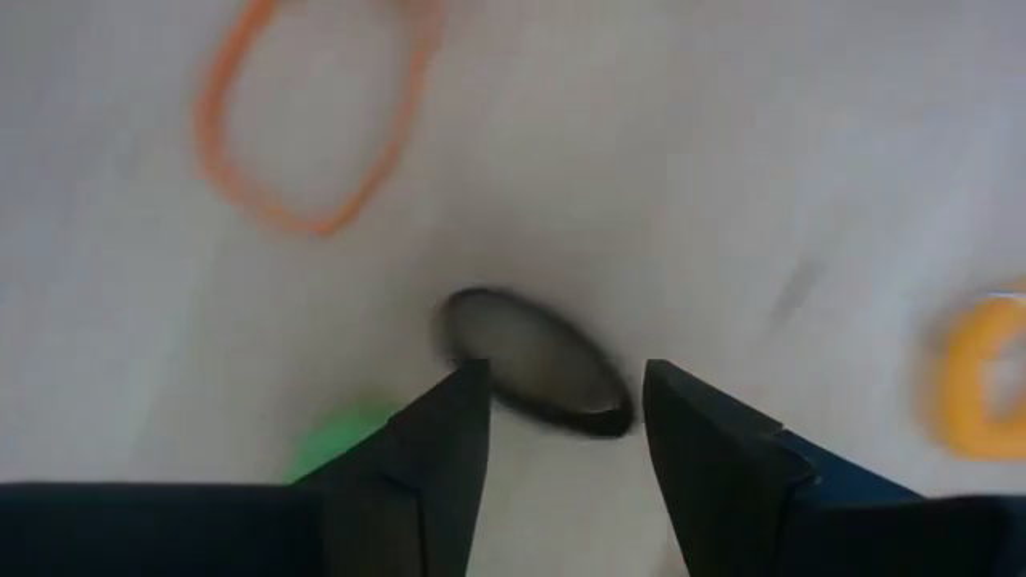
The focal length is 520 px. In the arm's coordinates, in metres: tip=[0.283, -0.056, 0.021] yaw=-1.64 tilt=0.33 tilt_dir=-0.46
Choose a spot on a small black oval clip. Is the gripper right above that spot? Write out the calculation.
Small black oval clip: pixel (537, 367)
Where the gripper would land: (542, 361)
Offset right in the image ≈ -0.001 m
Offset up in the image ≈ -0.001 m
Image right, in the arm's axes = (cos(yaw), sin(yaw)) = (cos(-1.64), sin(-1.64)) = (-0.069, -0.998)
Image up, in the arm's axes = (-sin(yaw), cos(yaw)) = (0.998, -0.069)
Move = offset right × image right + offset up × image up = -0.001 × (-0.069, -0.998) + (-0.001) × (0.998, -0.069) = (-0.001, 0.001) m
New position = tip + move = (0.283, -0.056) + (-0.001, 0.001) = (0.282, -0.055) m
Distance to move = √((-0.001)² + 0.001²) = 0.001 m
Lined up (within 0.02 m)? 0.001 < 0.02, so yes
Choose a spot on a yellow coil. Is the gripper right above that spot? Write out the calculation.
Yellow coil: pixel (978, 385)
Where the gripper would land: (542, 361)
Offset right in the image ≈ 0.131 m
Offset up in the image ≈ -0.010 m
Image right, in the arm's axes = (cos(yaw), sin(yaw)) = (cos(-1.64), sin(-1.64)) = (-0.069, -0.998)
Image up, in the arm's axes = (-sin(yaw), cos(yaw)) = (0.998, -0.069)
Move = offset right × image right + offset up × image up = 0.131 × (-0.069, -0.998) + (-0.010) × (0.998, -0.069) = (-0.019, -0.130) m
New position = tip + move = (0.283, -0.056) + (-0.019, -0.130) = (0.264, -0.186) m
Distance to move = √((-0.019)² + (-0.130)²) = 0.131 m
Lined up (within 0.02 m)? 0.131 ≥ 0.02, so no
